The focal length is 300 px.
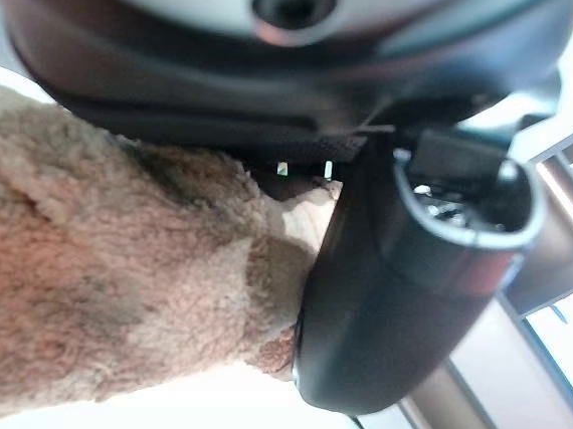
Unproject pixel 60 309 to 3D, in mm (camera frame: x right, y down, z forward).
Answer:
(-50, 21, 67)

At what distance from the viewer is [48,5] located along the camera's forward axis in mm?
38

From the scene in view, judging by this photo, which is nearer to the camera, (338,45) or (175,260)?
(338,45)

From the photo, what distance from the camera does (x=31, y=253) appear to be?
6.4cm

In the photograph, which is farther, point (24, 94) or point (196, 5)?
point (24, 94)

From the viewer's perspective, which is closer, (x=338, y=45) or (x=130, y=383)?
(x=338, y=45)

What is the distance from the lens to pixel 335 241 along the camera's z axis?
2.85 inches

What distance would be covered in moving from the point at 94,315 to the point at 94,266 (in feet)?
0.041

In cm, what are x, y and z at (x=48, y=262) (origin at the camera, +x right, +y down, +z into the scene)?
(-5.0, 1.0, 6.4)

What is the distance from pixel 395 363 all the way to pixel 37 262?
0.082m

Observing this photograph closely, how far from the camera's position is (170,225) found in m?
0.067

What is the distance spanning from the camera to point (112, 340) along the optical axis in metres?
0.068

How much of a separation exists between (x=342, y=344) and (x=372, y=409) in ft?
0.085

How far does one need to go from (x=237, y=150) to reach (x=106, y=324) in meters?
0.050

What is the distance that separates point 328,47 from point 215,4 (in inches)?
0.65

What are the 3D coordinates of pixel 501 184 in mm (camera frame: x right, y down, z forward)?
(40, -6, 58)

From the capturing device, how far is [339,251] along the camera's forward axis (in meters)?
0.071

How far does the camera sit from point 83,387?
0.069 m

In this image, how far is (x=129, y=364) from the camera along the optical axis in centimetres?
6.9

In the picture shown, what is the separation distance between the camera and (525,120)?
0.055 metres
